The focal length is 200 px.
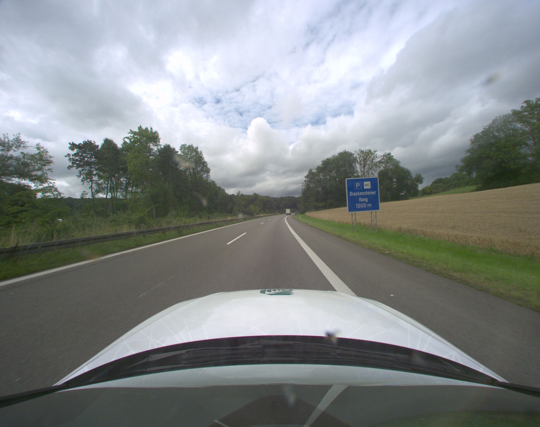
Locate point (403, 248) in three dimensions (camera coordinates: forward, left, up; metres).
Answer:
(7.54, -4.83, -1.32)

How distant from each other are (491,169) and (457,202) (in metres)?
39.2

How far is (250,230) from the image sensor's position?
18.0 metres

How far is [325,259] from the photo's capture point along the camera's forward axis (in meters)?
6.74

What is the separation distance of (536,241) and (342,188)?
37.4 feet

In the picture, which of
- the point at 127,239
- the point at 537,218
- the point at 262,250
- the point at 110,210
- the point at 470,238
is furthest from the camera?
the point at 110,210

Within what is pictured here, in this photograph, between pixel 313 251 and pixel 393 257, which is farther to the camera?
pixel 313 251

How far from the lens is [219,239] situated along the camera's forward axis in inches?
474

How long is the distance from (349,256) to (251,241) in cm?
545

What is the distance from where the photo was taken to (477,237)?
34.1 feet

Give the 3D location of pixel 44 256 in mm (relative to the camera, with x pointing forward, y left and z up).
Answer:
(6205, 7035, -1329)

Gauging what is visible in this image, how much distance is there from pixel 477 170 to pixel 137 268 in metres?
79.8

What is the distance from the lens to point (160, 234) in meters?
13.0

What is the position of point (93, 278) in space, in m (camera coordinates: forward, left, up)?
(4.90, 4.38, -1.58)

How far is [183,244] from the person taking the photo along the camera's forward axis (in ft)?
33.8

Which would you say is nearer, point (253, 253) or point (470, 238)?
point (253, 253)

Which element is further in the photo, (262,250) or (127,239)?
(127,239)

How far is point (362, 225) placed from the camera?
76.6ft

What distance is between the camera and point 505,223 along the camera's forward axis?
41.2 feet

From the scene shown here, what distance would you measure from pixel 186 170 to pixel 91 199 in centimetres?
2128

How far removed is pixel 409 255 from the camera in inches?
264

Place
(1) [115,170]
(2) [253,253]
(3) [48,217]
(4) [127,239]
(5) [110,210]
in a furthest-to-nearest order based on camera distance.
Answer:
(5) [110,210], (1) [115,170], (3) [48,217], (4) [127,239], (2) [253,253]

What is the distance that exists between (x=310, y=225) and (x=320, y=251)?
666 inches
